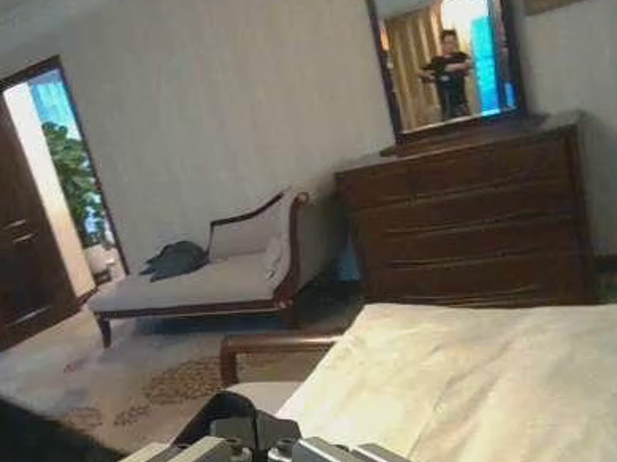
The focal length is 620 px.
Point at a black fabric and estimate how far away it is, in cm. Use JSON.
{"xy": [184, 257], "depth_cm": 433.7}
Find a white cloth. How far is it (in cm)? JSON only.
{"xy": [594, 410], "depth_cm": 116.2}
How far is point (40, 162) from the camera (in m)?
5.42
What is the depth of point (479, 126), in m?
3.27
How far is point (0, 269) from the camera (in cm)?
515.6
